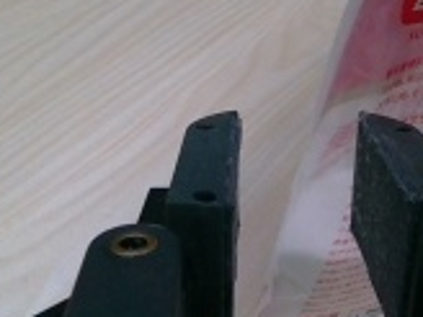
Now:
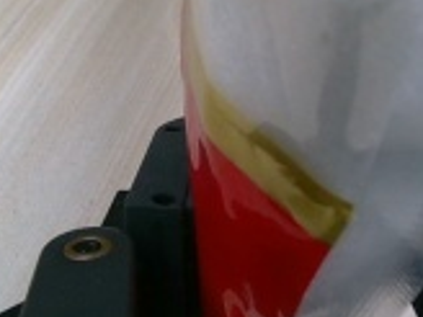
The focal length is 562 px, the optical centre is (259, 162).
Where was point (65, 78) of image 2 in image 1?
[277, 176]
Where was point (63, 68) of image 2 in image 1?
[277, 168]
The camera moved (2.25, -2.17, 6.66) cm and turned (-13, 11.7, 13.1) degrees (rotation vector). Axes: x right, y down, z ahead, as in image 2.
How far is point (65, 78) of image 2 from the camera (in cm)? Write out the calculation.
In image 1: (277, 176)
Lens distortion: small
With the camera's turn undone = (277, 176) rotated by (13, -11.7, -13.1) degrees = (149, 56)
Disparity in x = 149 − 65 = 84 px
Pixels from centre = 149 − 259 = -110 px
Depth = (focal length × move right − pixels from centre × move ahead) / disparity = (562 × 2.25 − (-110) × 6.66) / 84 = (1264.5 − (-732.6)) / 84 = 1997.1 / 84 = 23.8 cm
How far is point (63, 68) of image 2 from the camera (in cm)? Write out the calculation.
In image 1: (277, 168)
Lens distortion: small
With the camera's turn undone = (277, 168) rotated by (13, -11.7, -13.1) degrees = (147, 47)
Disparity in x = 147 − 63 = 84 px
Pixels from centre = 147 − 259 = -112 px
Depth = (focal length × move right − pixels from centre × move ahead) / disparity = (562 × 2.25 − (-112) × 6.66) / 84 = (1264.5 − (-745.92)) / 84 = 2010.42 / 84 = 23.9 cm
